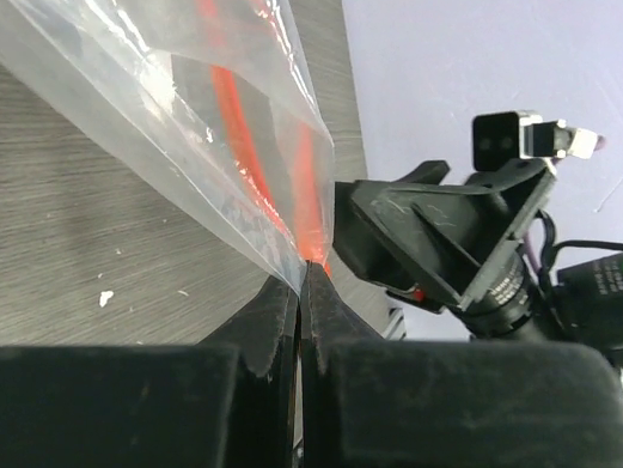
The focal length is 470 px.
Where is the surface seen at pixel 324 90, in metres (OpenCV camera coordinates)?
(0.017, -0.183, 0.592)

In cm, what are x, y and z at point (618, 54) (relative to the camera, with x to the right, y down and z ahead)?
(40.7, -23.7, 61.0)

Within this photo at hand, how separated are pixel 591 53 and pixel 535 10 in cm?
9.6

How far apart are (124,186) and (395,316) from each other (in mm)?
576

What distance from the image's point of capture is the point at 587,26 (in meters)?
0.618

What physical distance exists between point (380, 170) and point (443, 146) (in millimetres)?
104

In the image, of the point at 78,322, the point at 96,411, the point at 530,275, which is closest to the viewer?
the point at 96,411

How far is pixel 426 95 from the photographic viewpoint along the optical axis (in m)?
0.716

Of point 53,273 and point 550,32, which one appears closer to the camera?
point 53,273

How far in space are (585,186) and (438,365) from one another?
728 millimetres

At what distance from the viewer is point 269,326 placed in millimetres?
90

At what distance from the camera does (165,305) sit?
0.989ft

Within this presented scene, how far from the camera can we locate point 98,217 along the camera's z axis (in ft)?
0.853

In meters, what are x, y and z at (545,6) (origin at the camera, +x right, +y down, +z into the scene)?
(0.323, -0.313, 0.633)

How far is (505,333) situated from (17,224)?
289 mm

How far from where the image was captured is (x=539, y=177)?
0.262 metres

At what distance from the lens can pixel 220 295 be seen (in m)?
0.355

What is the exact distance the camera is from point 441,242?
0.244 m

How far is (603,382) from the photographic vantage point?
0.034 meters

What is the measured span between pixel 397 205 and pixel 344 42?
52.8 centimetres

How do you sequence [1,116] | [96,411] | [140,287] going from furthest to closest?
1. [140,287]
2. [1,116]
3. [96,411]

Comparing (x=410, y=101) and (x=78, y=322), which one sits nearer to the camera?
(x=78, y=322)

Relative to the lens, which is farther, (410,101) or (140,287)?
(410,101)
